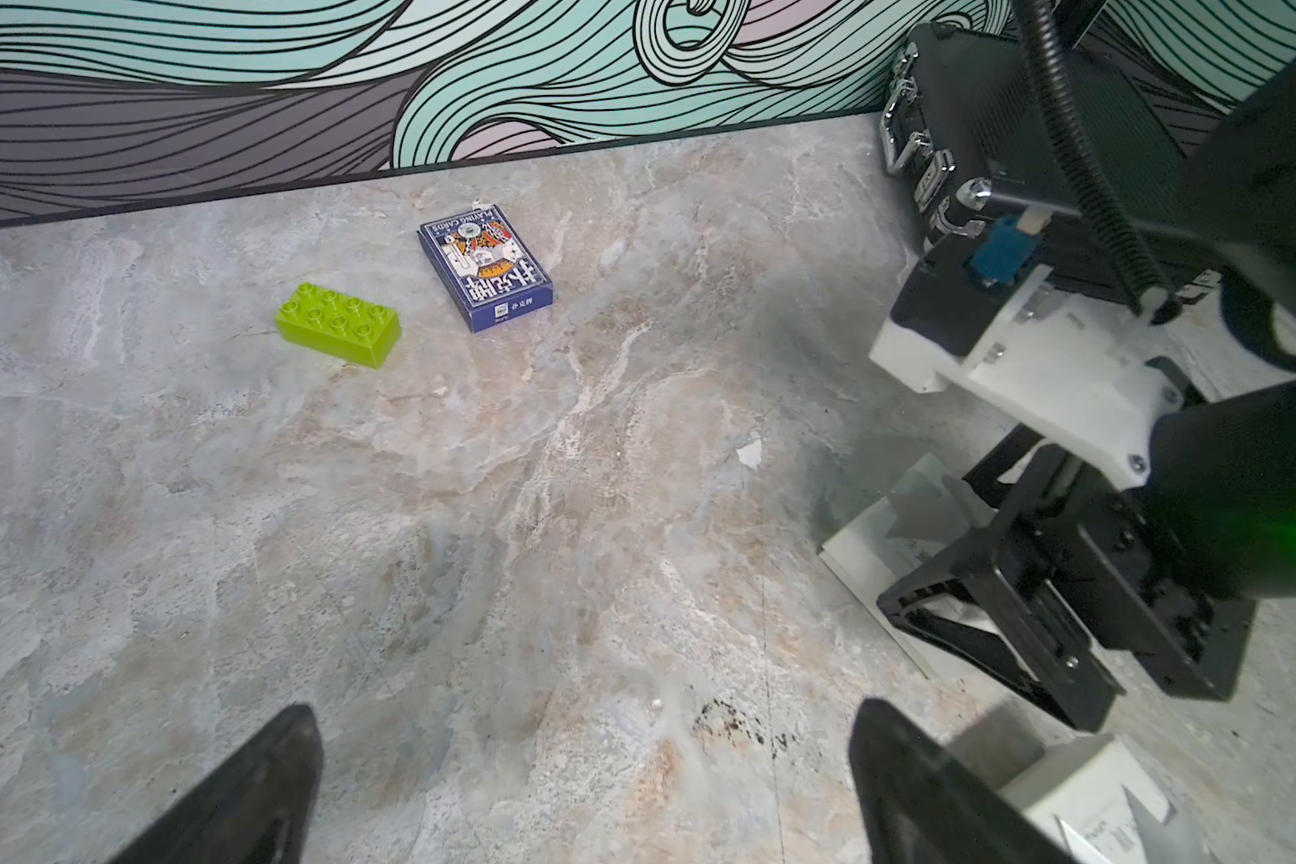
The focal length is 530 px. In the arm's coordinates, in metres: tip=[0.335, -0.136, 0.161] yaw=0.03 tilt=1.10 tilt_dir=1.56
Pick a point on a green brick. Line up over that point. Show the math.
Green brick: at (333, 322)
Going straight down, the gripper lands at: (554, 782)
Gap right in the picture ≈ -0.139 m
Gap up in the picture ≈ 0.216 m
Picture right, in the arm's axes = (cos(yaw), sin(yaw)) = (cos(0.03), sin(0.03)) = (1.000, 0.030)
Picture up, in the arm's axes = (-sin(yaw), cos(yaw)) = (-0.030, 1.000)
Move = gap right * picture right + gap up * picture up = -0.139 * (1.000, 0.030) + 0.216 * (-0.030, 1.000) = (-0.145, 0.212) m
New position = tip + move = (0.335, -0.136) + (-0.145, 0.212) = (0.190, 0.076) m
Distance to move = sqrt((-0.145)^2 + 0.212^2) = 0.257 m
Already lined up (within 0.02 m)? 0.257 >= 0.02, so no
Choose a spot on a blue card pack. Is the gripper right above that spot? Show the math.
Blue card pack: at (496, 282)
Going straight down, the gripper lands at: (554, 782)
Gap right in the picture ≈ -0.046 m
Gap up in the picture ≈ 0.260 m
Picture right, in the arm's axes = (cos(yaw), sin(yaw)) = (cos(0.03), sin(0.03)) = (1.000, 0.030)
Picture up, in the arm's axes = (-sin(yaw), cos(yaw)) = (-0.030, 1.000)
Move = gap right * picture right + gap up * picture up = -0.046 * (1.000, 0.030) + 0.260 * (-0.030, 1.000) = (-0.054, 0.259) m
New position = tip + move = (0.335, -0.136) + (-0.054, 0.259) = (0.281, 0.123) m
Distance to move = sqrt((-0.054)^2 + 0.259^2) = 0.265 m
Lined up (within 0.02 m)? 0.265 >= 0.02, so no
